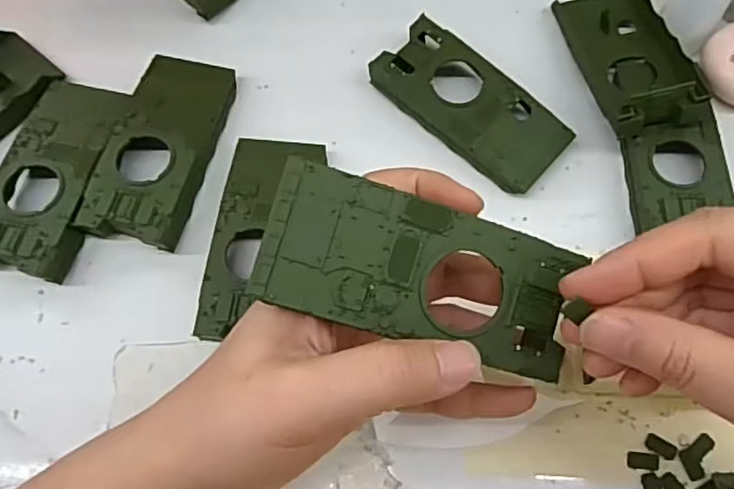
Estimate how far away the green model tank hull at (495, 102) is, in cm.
32.1
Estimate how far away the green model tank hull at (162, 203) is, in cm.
31.0
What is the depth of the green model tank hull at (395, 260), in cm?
19.4
